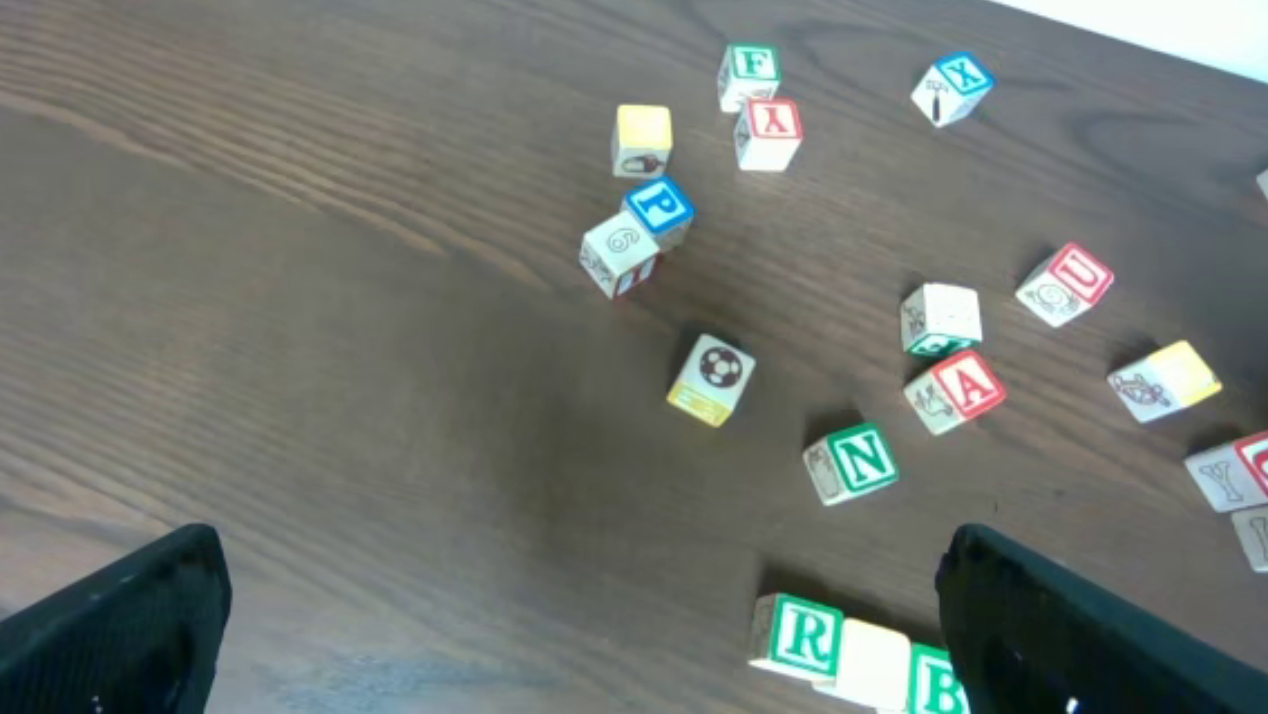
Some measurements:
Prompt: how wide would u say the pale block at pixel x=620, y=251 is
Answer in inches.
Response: I'd put it at 1.5 inches.

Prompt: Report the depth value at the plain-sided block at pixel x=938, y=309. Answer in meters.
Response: It's 0.382 meters away.

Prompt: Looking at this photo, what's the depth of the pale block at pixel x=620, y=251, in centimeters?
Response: The depth is 38.1 centimeters.

